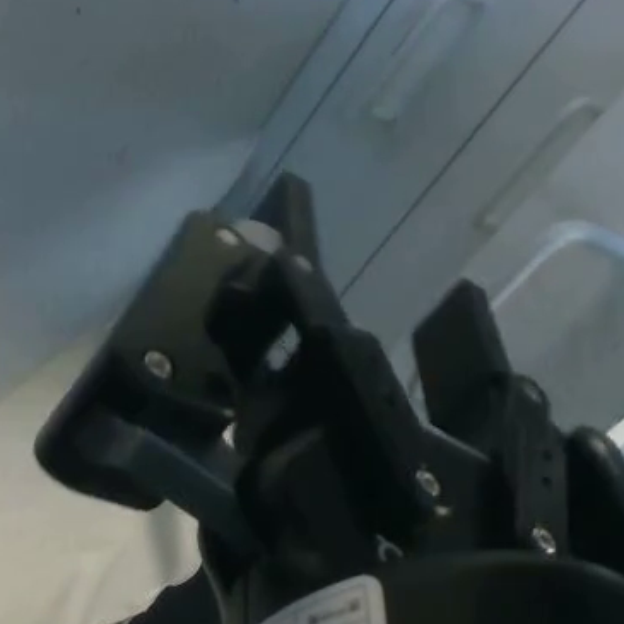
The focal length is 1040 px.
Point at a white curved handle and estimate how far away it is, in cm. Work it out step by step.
Pixel: (438, 38)
Edges: (406, 40), (438, 66)
Apparent size = sqrt((438 - 406)^2 + (66 - 40)^2) = 41 px
Actual size ≈ 1.9 cm
Depth = focal length * actual size / apparent size = 1040 * 1.9 / 41 = 48.2 cm
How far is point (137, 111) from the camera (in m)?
0.48
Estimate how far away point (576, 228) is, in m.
0.28
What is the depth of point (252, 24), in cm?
48.2
